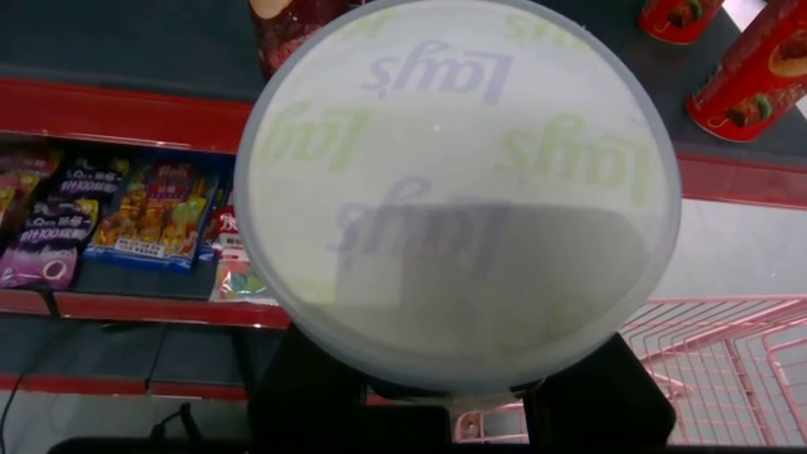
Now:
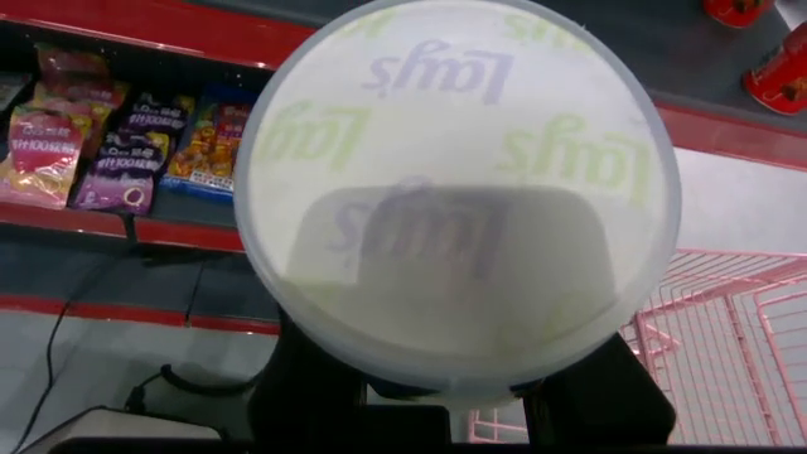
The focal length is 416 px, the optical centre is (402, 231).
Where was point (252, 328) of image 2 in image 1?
[219, 394]
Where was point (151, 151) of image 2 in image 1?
[80, 219]
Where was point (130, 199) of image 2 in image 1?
[49, 274]
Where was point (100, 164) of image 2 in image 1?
[22, 237]
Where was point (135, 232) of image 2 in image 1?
[58, 308]
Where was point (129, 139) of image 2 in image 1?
[57, 207]
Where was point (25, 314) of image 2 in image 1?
out of view
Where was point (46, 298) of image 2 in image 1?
out of view
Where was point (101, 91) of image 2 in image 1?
[35, 160]
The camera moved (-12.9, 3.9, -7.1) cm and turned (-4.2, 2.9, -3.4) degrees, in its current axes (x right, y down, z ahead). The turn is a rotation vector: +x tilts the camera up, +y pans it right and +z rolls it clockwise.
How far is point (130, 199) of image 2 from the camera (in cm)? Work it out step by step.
In image 1: (49, 274)
Lens distortion: small
Without the rotation = (49, 274) rotated by (4.2, -2.9, 3.4) degrees = (11, 222)
Disparity in x = 11 - 130 = -119 px
Pixels from centre = 11 - 402 = -391 px
Depth = (focal length * move right - pixels from centre * move ahead) / disparity = (416 * (-12.9) - (-391) * (-7.1)) / (-119) = (-5366.4 - 2776.1) / (-119) = -8142.5 / (-119) = 68.4 cm
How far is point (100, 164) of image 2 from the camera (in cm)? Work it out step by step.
In image 1: (22, 237)
Lens distortion: small
Without the rotation = (22, 237) rotated by (4.2, -2.9, 3.4) degrees = (-19, 182)
Disparity in x = -19 - 100 = -119 px
Pixels from centre = -19 - 402 = -421 px
Depth = (focal length * move right - pixels from centre * move ahead) / disparity = (416 * (-12.9) - (-421) * (-7.1)) / (-119) = (-5366.4 - 2989.1) / (-119) = -8355.5 / (-119) = 70.2 cm
